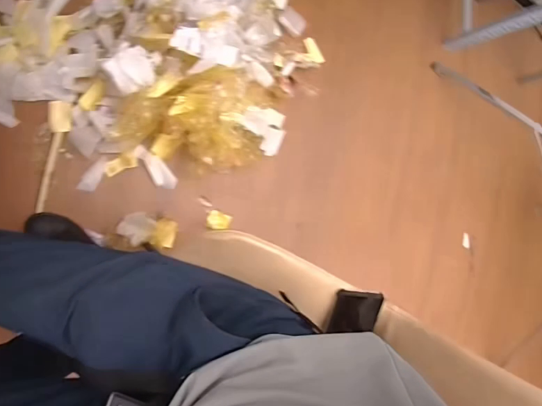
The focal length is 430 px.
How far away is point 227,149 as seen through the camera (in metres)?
0.965

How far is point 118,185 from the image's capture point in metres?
0.982

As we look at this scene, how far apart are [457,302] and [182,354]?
1208mm

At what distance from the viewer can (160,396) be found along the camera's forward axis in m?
0.407

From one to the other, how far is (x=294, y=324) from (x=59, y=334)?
287 millimetres

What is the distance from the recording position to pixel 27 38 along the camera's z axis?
0.860 meters

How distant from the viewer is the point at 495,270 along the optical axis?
4.645ft

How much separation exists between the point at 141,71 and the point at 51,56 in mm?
260

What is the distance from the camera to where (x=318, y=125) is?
1.169 metres

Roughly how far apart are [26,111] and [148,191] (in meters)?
0.367

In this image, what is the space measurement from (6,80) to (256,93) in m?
0.616

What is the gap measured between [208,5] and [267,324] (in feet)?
2.224

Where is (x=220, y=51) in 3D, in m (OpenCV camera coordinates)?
(-0.103, -0.317, 0.850)

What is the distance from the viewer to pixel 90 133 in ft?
3.045

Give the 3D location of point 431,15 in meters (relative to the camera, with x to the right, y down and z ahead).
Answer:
(0.542, -0.653, 1.291)

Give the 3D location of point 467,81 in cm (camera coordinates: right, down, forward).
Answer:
(68.1, -43.9, 134.1)

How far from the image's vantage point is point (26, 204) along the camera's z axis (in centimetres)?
89.8

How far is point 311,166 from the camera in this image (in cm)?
117.3
